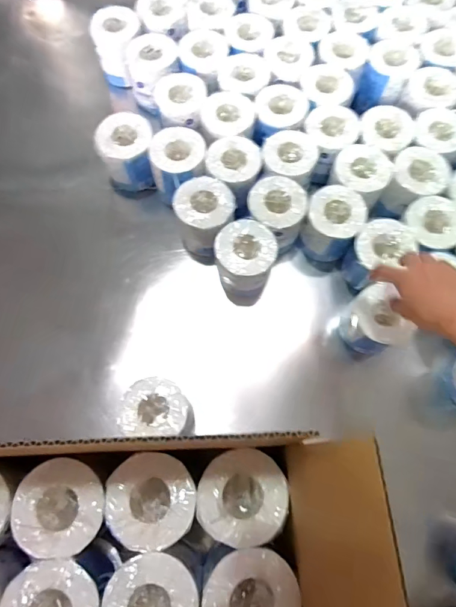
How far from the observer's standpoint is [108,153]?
0.71 m

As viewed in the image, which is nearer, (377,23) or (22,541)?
(22,541)

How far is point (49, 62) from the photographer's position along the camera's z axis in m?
0.91

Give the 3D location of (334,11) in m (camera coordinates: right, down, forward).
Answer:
(0.213, -0.587, 0.830)

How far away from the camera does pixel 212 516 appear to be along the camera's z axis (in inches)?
17.34

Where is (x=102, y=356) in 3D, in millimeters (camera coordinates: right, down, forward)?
(-236, 100, 796)

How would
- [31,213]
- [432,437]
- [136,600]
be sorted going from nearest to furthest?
[136,600]
[432,437]
[31,213]

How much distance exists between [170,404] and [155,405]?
0.02 metres

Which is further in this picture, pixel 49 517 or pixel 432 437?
pixel 432 437

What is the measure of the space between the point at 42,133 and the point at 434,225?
2.639 feet

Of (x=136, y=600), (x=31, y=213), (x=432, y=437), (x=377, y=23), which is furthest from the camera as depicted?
(x=31, y=213)

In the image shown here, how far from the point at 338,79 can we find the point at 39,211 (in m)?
0.68

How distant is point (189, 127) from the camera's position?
763mm

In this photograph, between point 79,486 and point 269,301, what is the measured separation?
515 millimetres

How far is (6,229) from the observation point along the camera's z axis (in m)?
0.91

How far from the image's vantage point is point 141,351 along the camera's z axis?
2.744ft

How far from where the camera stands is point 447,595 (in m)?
0.65

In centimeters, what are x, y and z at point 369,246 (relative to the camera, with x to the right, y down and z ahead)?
(22.7, -9.1, 66.9)

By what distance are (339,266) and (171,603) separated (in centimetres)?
57.1

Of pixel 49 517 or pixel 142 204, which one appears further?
pixel 142 204

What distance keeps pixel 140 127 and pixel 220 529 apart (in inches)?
25.45

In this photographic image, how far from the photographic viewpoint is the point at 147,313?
0.85 meters

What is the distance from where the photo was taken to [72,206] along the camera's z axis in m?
0.96
